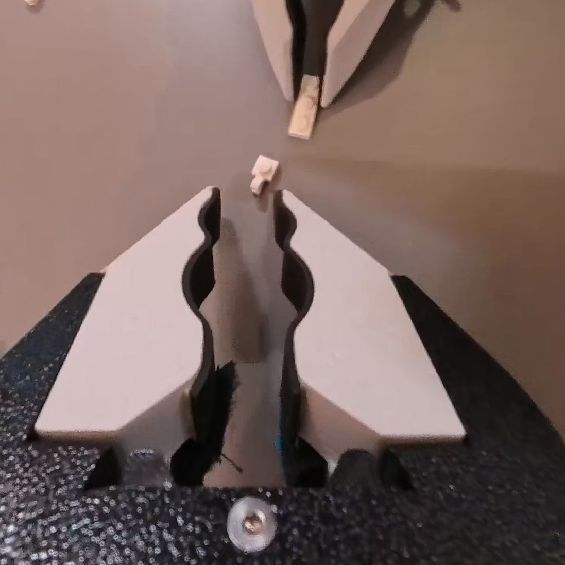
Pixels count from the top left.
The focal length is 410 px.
Please tell me the depth of point (x=147, y=184) as seen from the camera. (in mm) Return JSON.
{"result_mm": 159}
If I'm looking through this camera, how far away is point (x=528, y=263) in mm? Return JSON.
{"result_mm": 146}
depth of point (x=64, y=460)
(in mm) Return JSON.
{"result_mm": 60}
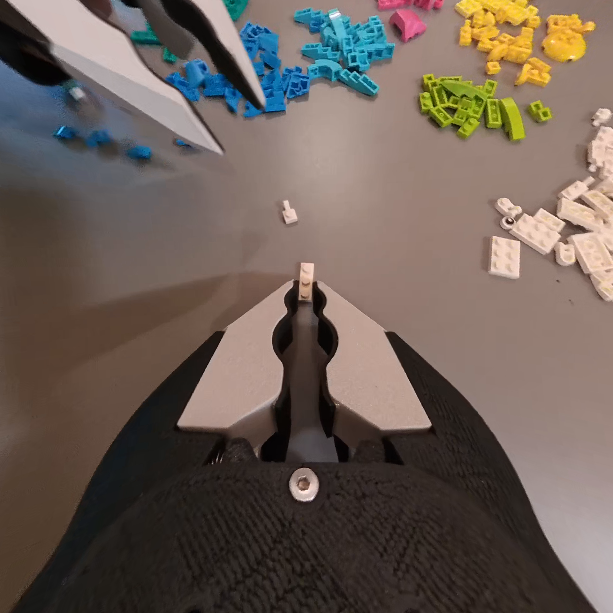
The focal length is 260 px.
Please tell me the depth of point (x=583, y=254) as seen from the camera. (in mm) Return JSON.
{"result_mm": 152}
If I'm looking through this camera, how far away is point (x=301, y=92) in mm? Return JSON.
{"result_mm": 197}
depth of point (x=248, y=587)
(in mm) Return JSON.
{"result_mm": 39}
